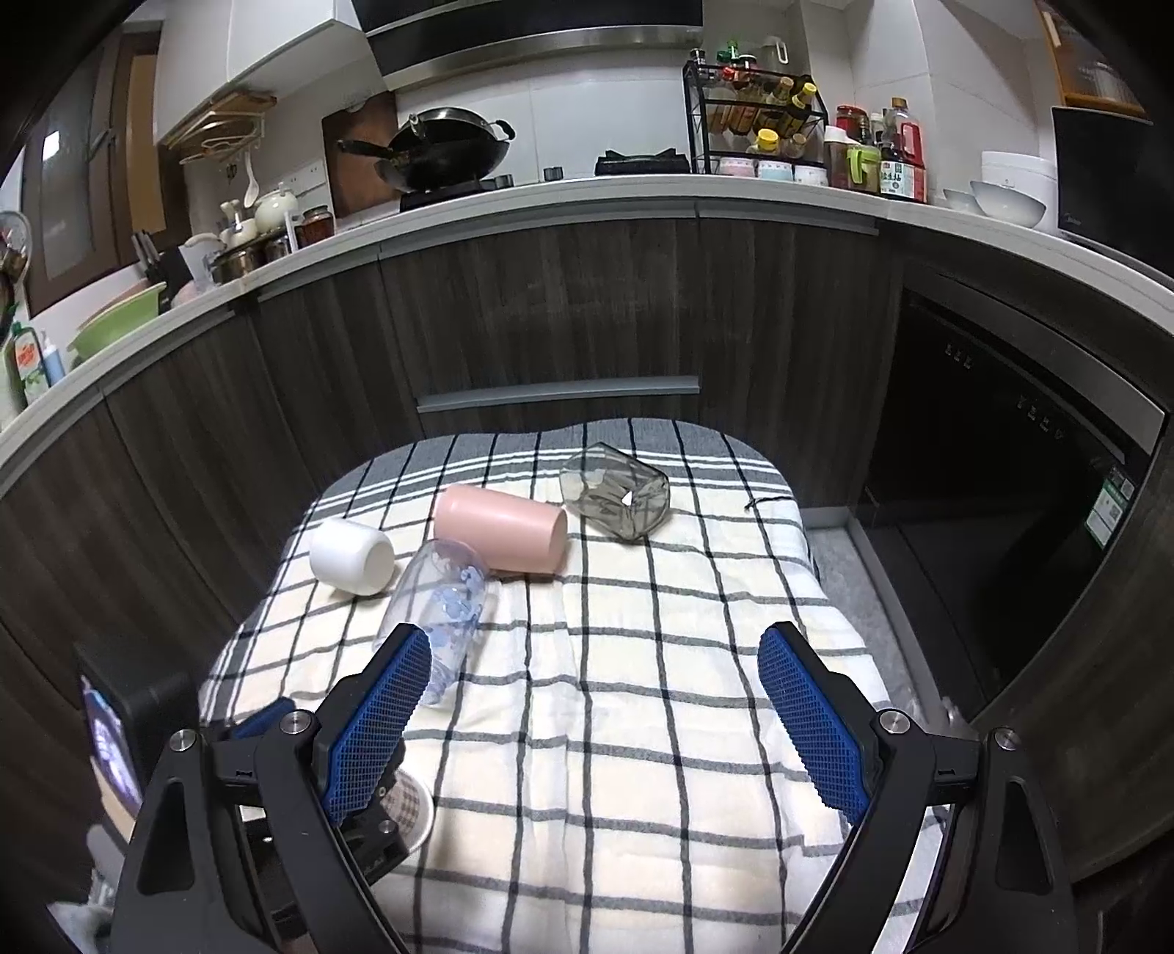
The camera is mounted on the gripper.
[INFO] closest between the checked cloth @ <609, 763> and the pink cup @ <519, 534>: checked cloth
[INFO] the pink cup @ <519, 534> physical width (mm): 65
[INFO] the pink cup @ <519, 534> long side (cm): 12
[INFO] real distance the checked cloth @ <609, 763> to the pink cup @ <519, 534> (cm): 19
